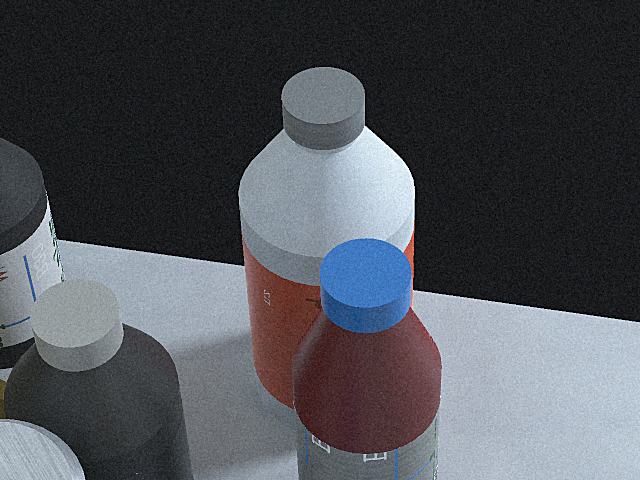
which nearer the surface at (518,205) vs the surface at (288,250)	The surface at (288,250).
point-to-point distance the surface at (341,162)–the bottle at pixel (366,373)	0.088 m.
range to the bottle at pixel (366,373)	0.548 m.
